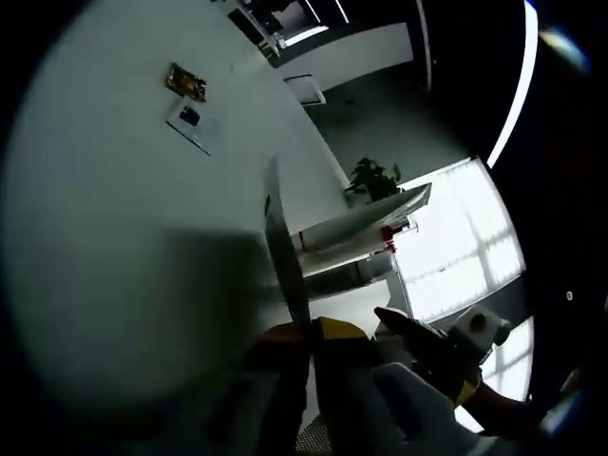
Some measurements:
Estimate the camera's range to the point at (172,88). about 14.0 cm
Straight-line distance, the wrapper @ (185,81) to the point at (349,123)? about 324.9 cm
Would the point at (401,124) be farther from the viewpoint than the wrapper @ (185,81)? yep
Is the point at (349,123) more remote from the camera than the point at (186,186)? yep
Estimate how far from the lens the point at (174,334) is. about 8.7 cm
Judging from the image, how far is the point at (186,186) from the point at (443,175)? about 295.7 cm
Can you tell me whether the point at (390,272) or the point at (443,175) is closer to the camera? the point at (390,272)
